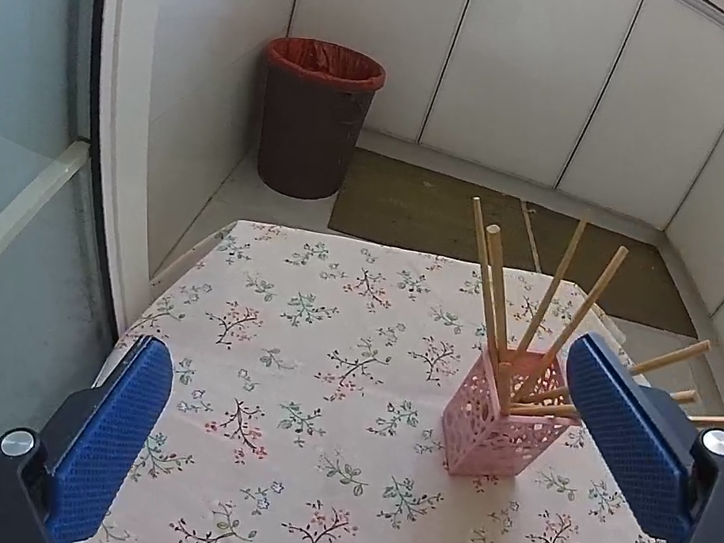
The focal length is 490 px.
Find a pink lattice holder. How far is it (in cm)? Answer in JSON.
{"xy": [484, 441], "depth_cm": 34.1}
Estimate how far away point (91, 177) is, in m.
0.312
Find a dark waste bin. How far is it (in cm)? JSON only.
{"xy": [321, 86], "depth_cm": 93.0}
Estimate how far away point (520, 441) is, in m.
0.345
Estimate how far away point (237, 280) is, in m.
0.496
